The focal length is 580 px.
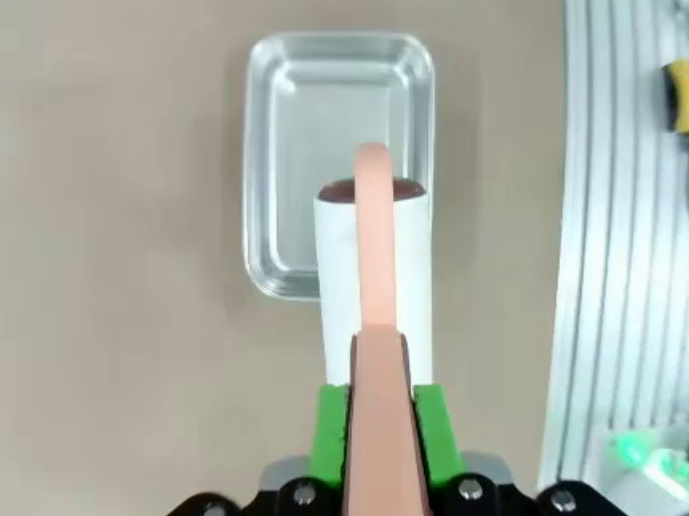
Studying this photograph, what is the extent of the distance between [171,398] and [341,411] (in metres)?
0.364

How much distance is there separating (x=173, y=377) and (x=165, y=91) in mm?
230

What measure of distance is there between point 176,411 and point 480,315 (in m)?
0.263

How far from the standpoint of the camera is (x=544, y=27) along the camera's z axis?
0.429 metres

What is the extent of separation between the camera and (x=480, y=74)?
1.421ft

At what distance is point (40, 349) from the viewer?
45.4 centimetres

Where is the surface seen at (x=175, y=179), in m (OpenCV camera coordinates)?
(-0.133, -0.061, 0.440)

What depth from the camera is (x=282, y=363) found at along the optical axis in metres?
0.458

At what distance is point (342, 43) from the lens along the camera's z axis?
0.393m

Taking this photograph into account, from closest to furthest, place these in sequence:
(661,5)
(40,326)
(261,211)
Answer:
(261,211) → (40,326) → (661,5)

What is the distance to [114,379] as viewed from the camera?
0.458 m

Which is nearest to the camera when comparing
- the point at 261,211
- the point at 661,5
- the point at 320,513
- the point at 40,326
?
the point at 320,513

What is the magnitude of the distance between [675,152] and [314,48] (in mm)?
444

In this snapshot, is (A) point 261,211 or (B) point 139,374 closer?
(A) point 261,211

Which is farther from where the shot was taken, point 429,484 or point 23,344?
point 23,344

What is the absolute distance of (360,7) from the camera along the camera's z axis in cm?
42.6

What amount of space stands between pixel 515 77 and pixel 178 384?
37.0 centimetres

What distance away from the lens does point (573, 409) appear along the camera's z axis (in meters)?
0.617

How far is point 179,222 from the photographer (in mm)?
444

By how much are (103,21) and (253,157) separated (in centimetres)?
18.8

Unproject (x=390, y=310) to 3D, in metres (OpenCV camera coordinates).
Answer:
(0.013, 0.015, 0.159)

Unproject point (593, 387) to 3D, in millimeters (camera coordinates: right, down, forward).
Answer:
(286, 149, 614)
